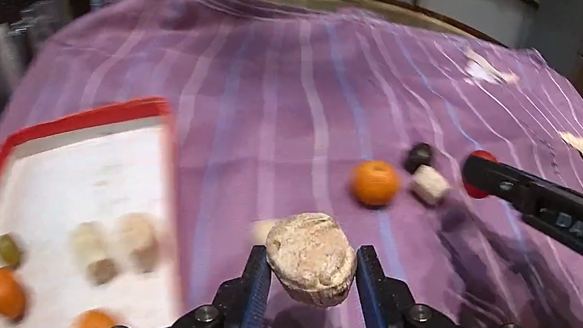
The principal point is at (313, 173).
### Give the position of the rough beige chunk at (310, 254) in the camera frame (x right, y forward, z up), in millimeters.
(-1, 102, -27)

